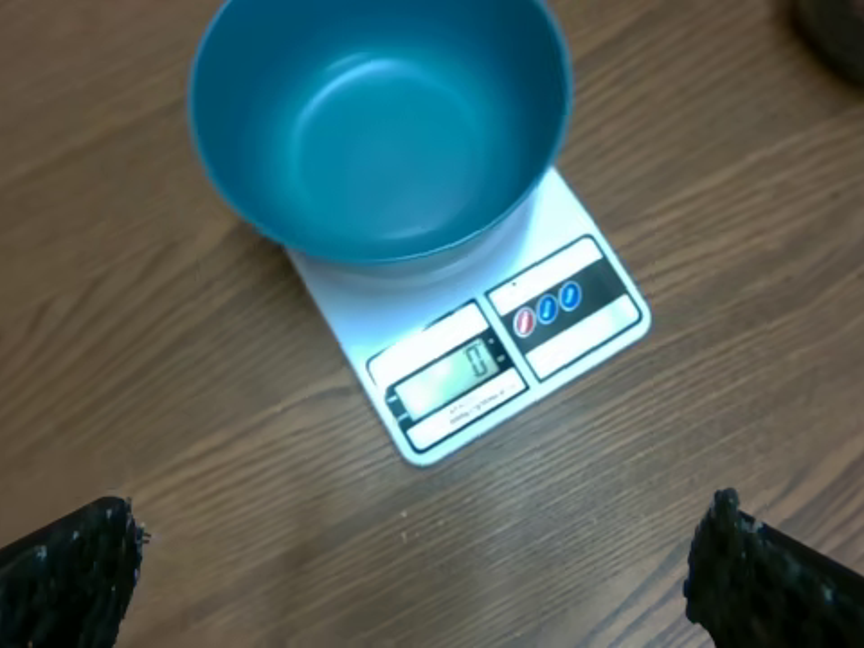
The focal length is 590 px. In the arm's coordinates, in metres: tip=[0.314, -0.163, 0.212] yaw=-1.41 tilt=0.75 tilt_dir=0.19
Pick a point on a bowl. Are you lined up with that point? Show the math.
Bowl: pixel (380, 126)
Where the gripper would land if lowered straight down: (431, 509)
Error right in the picture ≈ -0.028 m
Error up in the picture ≈ 0.200 m
Picture right, in the arm's axes = (cos(yaw), sin(yaw)) = (cos(-1.41), sin(-1.41)) = (0.160, -0.987)
Picture up, in the arm's axes = (-sin(yaw), cos(yaw)) = (0.987, 0.160)
Move = error right × picture right + error up × picture up = -0.028 × (0.160, -0.987) + 0.200 × (0.987, 0.160) = (0.193, 0.060) m
Target = tip + move = (0.314, -0.163) + (0.193, 0.060) = (0.507, -0.103) m
Length of the move = √(0.193² + 0.060²) = 0.202 m
Lined up (within 0.02 m)? 0.202 ≥ 0.02, so no
